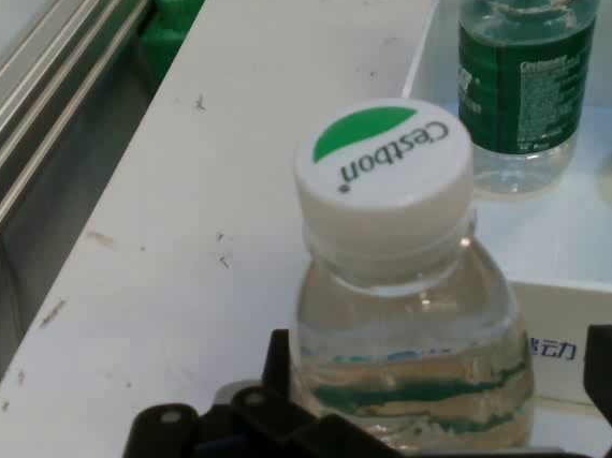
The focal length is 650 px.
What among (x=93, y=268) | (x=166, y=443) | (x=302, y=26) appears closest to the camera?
(x=166, y=443)

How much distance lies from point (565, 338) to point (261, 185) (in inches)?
8.43

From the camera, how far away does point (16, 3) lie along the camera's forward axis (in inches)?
25.24

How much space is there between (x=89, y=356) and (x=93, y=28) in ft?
1.328

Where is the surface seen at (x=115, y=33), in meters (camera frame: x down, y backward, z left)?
(-0.199, -0.671, 0.193)

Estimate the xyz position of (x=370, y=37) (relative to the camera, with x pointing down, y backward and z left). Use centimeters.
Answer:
(-14.3, -48.4, -4.8)

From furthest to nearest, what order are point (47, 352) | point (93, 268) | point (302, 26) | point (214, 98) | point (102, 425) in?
point (302, 26) > point (214, 98) > point (93, 268) > point (47, 352) > point (102, 425)

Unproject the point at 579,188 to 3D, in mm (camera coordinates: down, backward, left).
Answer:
(-22, -347, -146)

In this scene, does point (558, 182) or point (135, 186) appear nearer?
point (558, 182)

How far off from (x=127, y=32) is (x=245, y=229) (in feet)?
1.311

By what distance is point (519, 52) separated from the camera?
28.1cm

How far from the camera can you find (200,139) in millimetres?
442

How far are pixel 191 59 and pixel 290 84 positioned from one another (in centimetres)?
9.4

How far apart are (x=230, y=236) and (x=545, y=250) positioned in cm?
17.3

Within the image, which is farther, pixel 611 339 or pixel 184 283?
pixel 184 283

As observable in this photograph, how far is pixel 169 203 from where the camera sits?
0.406 meters

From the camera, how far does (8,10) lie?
24.81 inches

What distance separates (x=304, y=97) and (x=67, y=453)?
10.55 inches

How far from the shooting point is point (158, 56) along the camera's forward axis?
74.2 centimetres

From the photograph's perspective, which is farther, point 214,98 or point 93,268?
point 214,98

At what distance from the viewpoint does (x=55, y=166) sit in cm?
70.2

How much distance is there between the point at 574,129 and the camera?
32.5 cm

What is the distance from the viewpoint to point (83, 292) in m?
0.371
